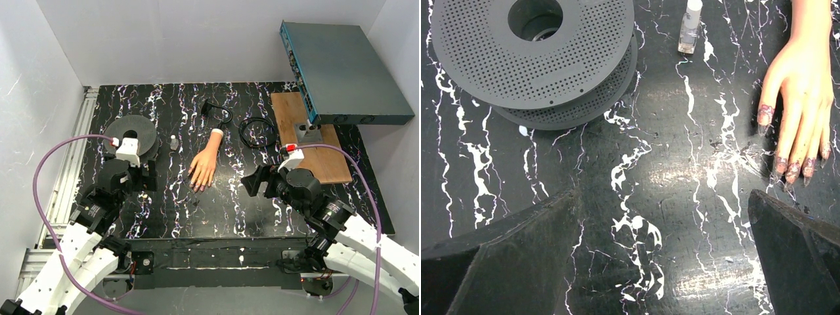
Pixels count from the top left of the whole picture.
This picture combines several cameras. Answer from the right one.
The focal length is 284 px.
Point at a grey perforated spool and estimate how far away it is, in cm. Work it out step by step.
Location: (533, 53)
Edges: (436, 54), (622, 54)
Size in pixels = 622 - 436 = 186 px
True size ≈ 17.9 cm
Distance = focal length × true size / size in pixels = 284 × 17.9 / 186 = 27.3 cm
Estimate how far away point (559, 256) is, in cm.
11.9
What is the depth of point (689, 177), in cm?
32.4
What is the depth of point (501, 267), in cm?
7.7
